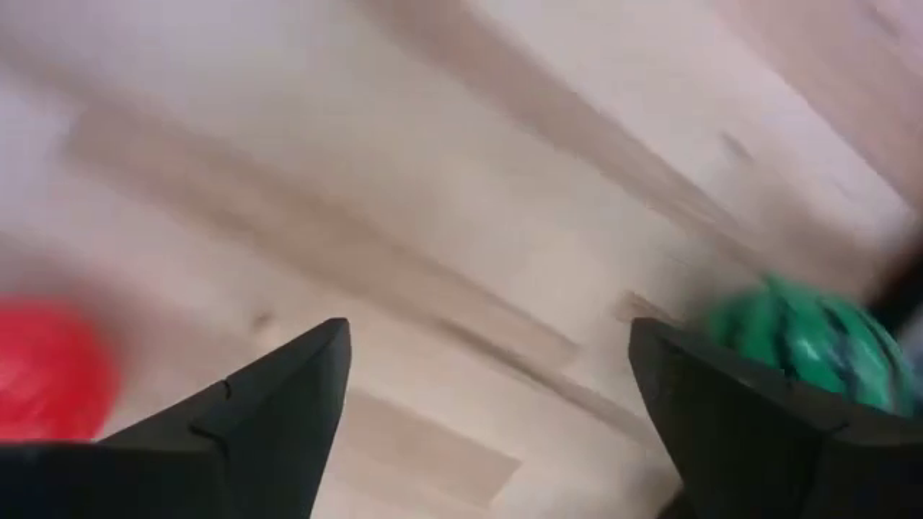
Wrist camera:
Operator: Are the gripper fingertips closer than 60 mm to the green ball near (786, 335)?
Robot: No.
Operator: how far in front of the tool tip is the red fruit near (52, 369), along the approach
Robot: 12 mm.
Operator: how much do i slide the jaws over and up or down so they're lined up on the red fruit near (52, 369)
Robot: 122 mm to the left, 18 mm down.
